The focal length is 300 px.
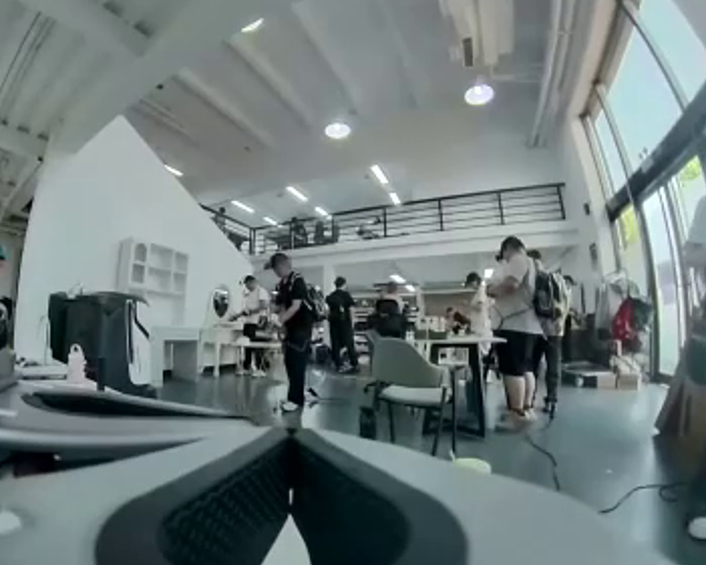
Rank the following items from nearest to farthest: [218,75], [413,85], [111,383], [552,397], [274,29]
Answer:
[111,383] < [552,397] < [274,29] < [218,75] < [413,85]

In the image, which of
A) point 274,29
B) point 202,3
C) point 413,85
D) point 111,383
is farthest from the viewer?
point 413,85

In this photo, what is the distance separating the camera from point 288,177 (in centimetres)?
739.8

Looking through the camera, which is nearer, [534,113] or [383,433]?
[383,433]

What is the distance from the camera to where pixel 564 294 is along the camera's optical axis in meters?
2.396

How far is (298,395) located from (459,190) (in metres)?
5.581

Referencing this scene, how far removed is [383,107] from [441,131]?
1450mm

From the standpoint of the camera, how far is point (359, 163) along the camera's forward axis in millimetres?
7043

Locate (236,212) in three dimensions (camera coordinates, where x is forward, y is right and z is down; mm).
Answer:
(8373, -3410, -2109)

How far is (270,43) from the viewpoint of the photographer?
14.498 feet

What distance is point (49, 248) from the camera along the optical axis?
1.882 m

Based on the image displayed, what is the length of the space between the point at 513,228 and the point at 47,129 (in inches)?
287.68

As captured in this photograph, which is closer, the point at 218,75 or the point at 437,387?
the point at 437,387

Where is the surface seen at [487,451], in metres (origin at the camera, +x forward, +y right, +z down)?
(1.887, 0.945, 1.132)

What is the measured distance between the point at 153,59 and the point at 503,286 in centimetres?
299.2

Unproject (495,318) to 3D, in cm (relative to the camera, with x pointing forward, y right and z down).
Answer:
(261.5, 125.9, 31.4)

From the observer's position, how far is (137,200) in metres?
3.382

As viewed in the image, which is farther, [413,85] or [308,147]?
[308,147]

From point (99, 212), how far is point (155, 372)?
209.0 cm

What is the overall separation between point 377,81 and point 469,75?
1.874m

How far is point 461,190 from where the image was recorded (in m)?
6.512

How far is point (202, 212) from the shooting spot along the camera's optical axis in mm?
4661

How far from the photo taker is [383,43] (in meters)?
4.679
